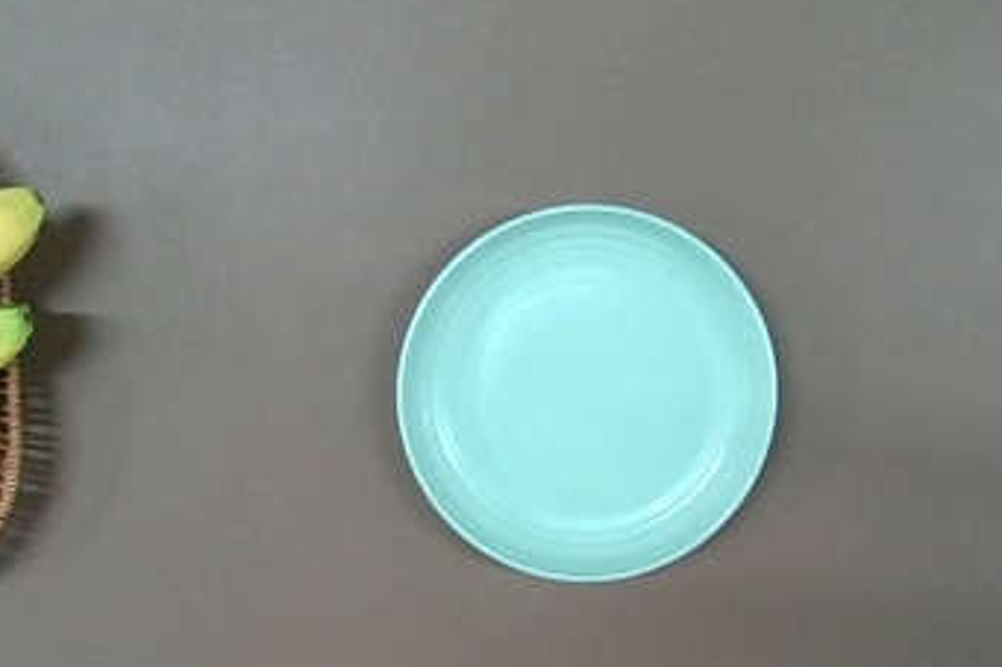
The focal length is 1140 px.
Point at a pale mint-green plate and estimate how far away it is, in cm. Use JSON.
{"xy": [589, 362], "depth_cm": 61.5}
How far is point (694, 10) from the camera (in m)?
0.581
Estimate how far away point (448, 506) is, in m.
0.614
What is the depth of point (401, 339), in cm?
62.2
